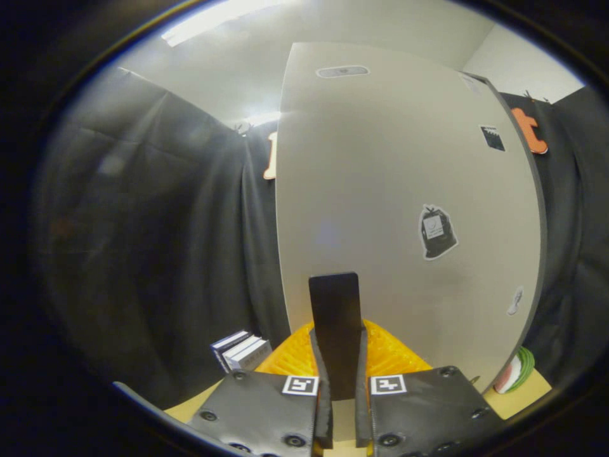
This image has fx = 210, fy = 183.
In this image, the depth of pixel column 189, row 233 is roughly 753 millimetres.
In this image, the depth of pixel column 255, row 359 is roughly 464 millimetres.
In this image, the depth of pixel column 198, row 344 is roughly 622 millimetres.
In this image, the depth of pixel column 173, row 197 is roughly 695 millimetres.
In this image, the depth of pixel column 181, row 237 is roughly 714 millimetres.
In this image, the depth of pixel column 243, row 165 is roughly 1079 millimetres.
